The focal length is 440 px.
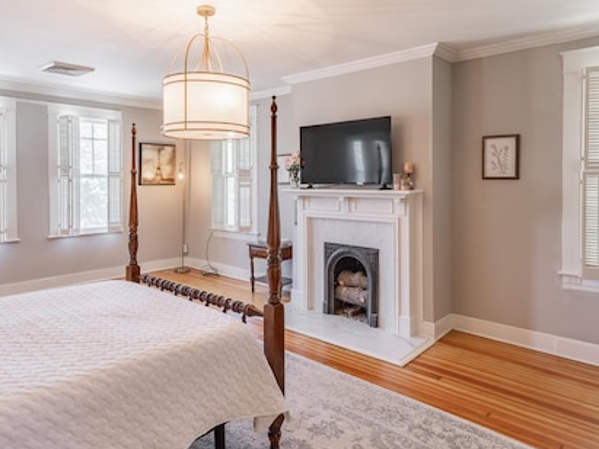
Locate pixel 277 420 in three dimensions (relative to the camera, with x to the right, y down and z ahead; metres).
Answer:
(-0.12, 1.03, 2.33)

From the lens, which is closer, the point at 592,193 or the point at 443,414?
the point at 443,414

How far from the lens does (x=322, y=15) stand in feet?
10.3

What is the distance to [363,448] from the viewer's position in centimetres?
244

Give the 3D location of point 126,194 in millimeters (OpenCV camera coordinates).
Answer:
(-2486, -424, 6181)

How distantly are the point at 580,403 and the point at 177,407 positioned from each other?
8.76 feet

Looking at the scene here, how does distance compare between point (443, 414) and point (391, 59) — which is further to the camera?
point (391, 59)

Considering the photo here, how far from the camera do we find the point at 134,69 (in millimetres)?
4495

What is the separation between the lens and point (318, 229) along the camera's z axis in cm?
474

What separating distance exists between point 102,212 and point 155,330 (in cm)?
446

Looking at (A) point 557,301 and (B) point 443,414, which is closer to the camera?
(B) point 443,414

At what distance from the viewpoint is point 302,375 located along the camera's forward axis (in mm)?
3296

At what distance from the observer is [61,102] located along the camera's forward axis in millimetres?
5453

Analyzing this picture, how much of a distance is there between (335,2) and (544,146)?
2.14 m

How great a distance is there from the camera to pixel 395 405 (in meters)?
2.89

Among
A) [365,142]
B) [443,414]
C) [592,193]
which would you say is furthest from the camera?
[365,142]

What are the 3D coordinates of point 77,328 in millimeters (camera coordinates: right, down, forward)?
(-1070, 503, 2068)

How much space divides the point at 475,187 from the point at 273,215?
8.44ft

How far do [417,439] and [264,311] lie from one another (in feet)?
3.78

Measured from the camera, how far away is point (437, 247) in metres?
4.11

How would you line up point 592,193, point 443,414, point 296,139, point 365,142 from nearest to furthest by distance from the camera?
1. point 443,414
2. point 592,193
3. point 365,142
4. point 296,139

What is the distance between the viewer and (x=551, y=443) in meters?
2.55

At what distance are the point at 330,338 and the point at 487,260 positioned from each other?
5.27 ft
